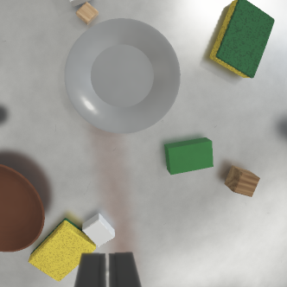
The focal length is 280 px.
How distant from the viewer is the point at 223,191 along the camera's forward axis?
422 mm

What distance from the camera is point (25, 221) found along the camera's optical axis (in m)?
0.38

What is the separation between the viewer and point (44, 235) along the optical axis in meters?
0.40

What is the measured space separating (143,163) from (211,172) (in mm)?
107

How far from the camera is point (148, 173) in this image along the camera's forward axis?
395 millimetres

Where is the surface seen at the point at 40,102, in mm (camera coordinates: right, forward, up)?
(-137, 348, 56)

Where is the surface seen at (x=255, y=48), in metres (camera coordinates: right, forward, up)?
(0.158, 0.347, 0.129)

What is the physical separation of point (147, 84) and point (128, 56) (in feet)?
0.15

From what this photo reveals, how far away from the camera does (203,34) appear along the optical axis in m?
0.36

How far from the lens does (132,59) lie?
350 mm

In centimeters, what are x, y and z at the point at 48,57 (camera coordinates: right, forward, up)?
(-12.3, 33.6, 11.4)

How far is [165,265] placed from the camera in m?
0.44

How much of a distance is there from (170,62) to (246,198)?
0.826 feet

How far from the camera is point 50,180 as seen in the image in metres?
0.38

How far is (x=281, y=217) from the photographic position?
18.01 inches
